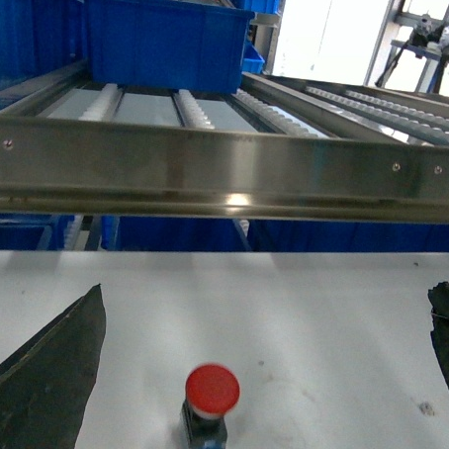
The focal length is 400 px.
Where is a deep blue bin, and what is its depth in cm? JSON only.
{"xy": [141, 50], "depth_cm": 82.5}
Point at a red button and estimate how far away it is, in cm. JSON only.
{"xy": [212, 387], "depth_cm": 27.7}
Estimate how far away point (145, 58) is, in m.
0.833
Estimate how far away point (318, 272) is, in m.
0.524
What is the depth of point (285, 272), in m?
0.514
